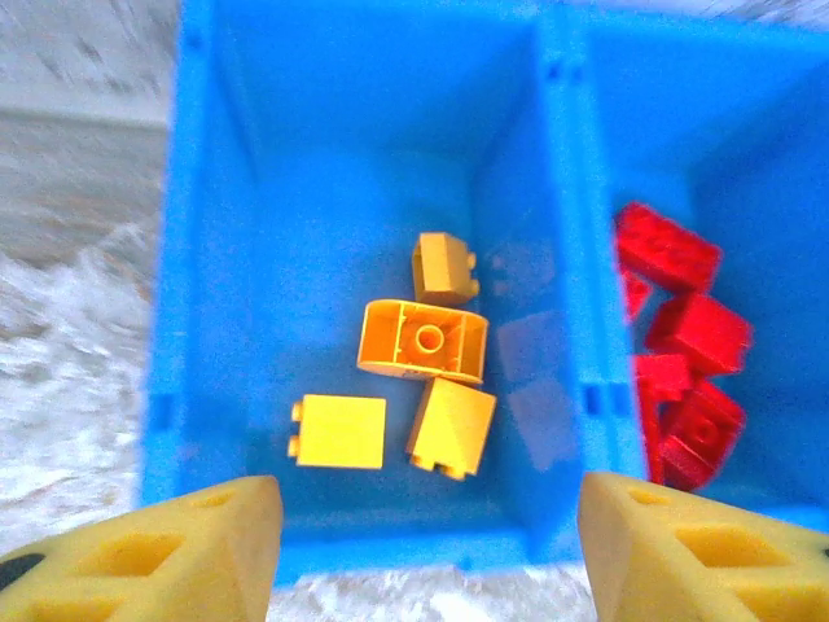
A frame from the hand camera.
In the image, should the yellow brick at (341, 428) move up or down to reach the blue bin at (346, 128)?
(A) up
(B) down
A
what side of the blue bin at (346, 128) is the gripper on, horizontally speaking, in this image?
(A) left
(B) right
B
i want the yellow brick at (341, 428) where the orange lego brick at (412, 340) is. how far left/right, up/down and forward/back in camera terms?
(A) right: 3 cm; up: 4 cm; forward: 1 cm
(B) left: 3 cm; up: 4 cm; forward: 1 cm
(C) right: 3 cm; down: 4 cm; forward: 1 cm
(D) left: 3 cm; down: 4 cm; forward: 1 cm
A
